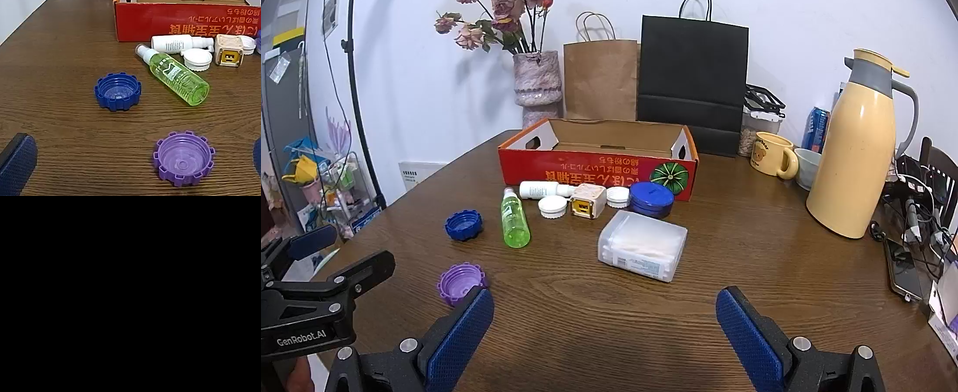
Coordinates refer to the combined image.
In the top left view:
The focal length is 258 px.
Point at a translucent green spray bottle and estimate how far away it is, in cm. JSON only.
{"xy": [176, 76], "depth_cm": 30.0}
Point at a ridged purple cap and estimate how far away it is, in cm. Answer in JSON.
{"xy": [184, 163], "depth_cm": 21.2}
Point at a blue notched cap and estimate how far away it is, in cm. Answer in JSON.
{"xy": [117, 90], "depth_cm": 30.3}
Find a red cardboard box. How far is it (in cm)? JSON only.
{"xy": [204, 23], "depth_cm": 40.5}
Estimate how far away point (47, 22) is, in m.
0.508
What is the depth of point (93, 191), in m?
0.200
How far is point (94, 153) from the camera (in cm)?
23.8
